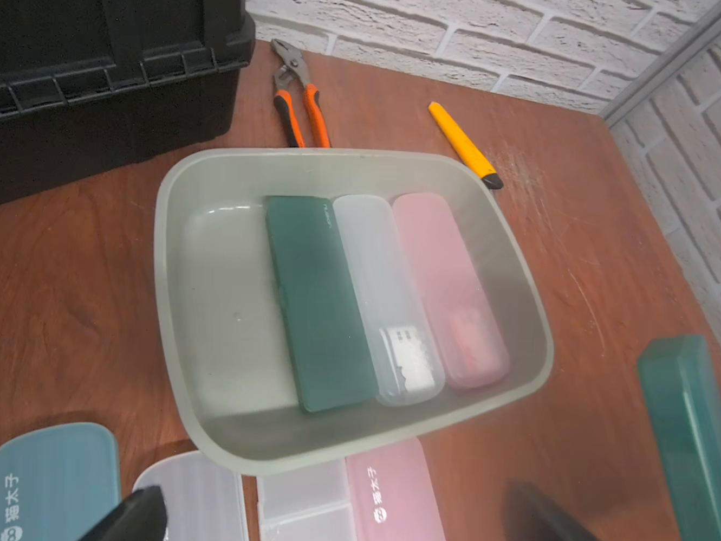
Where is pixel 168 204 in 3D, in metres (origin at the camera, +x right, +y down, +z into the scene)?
(-0.154, -0.048, 0.282)

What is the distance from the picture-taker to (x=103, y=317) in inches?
11.25

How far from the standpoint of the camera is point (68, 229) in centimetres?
30.5

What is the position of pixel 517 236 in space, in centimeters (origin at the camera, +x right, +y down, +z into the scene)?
(21.3, -4.2, 51.6)

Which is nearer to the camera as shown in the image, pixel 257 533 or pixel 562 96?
pixel 257 533

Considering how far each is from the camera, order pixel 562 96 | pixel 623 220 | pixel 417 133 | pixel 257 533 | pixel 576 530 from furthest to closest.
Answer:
pixel 562 96
pixel 623 220
pixel 417 133
pixel 257 533
pixel 576 530

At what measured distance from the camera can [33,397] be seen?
24.7 centimetres

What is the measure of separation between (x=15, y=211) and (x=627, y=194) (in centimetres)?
84.7

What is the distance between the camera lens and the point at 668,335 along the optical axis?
54.2 cm

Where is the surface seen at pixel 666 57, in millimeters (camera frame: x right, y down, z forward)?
(524, -342, 682)

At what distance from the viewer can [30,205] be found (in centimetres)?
30.1

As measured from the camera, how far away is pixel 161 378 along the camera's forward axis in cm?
28.2

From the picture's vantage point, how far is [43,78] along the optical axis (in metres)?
0.232

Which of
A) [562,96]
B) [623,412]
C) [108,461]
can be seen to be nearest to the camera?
[108,461]

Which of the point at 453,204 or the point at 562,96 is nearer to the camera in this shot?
the point at 453,204

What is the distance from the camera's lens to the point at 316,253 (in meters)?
0.357

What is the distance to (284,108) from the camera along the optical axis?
1.462ft

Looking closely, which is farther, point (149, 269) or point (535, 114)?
point (535, 114)

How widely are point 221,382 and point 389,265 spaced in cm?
19.8

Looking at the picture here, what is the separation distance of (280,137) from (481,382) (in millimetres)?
341

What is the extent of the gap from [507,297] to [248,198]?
292 mm

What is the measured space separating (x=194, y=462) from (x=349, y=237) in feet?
0.789

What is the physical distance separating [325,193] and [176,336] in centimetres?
21.7
